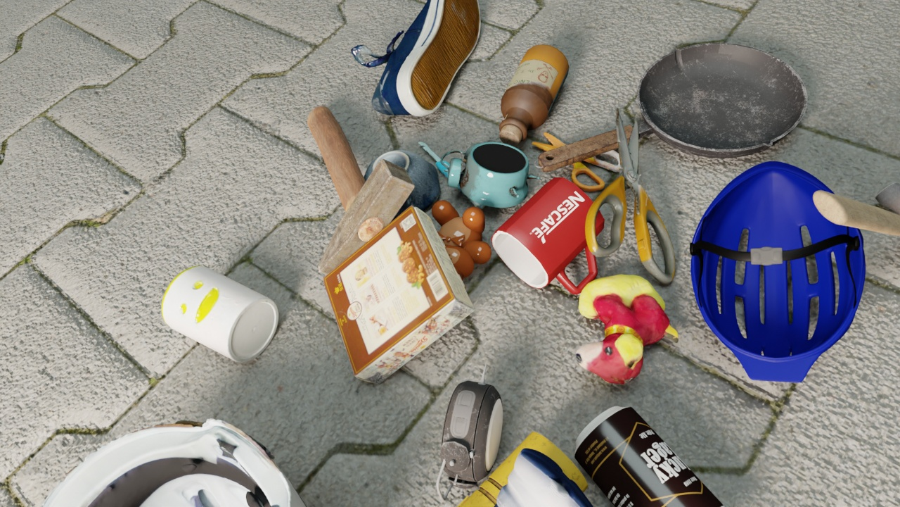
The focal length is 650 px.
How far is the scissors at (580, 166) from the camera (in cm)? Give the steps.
Opposite edges: (543, 133), (603, 188)
Real size across the line of sight ≈ 10.7 cm
Size in the image = sqrt((603 - 543)^2 + (188 - 133)^2) = 81 px
Distance from the camera = focal length * real size / size in the image = 650 * 10.7 / 81 = 85.9 cm
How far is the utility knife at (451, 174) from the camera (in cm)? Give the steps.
Opposite edges: (418, 142), (484, 206)
Real size across the line of sight ≈ 12.2 cm
Size in the image = sqrt((484 - 418)^2 + (206 - 142)^2) = 92 px
Distance from the camera = focal length * real size / size in the image = 650 * 12.2 / 92 = 86.2 cm
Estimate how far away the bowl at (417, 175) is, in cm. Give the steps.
Opposite edges: (380, 155), (429, 208)
Real size across the line of sight ≈ 9.5 cm
Size in the image = sqrt((429 - 380)^2 + (208 - 155)^2) = 72 px
Distance from the camera = focal length * real size / size in the image = 650 * 9.5 / 72 = 85.8 cm
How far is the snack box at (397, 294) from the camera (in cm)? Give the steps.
Opposite edges: (341, 336), (448, 254)
Real size across the line of sight ≈ 15.0 cm
Size in the image = sqrt((448 - 341)^2 + (336 - 254)^2) = 135 px
Distance from the camera = focal length * real size / size in the image = 650 * 15.0 / 135 = 72.2 cm
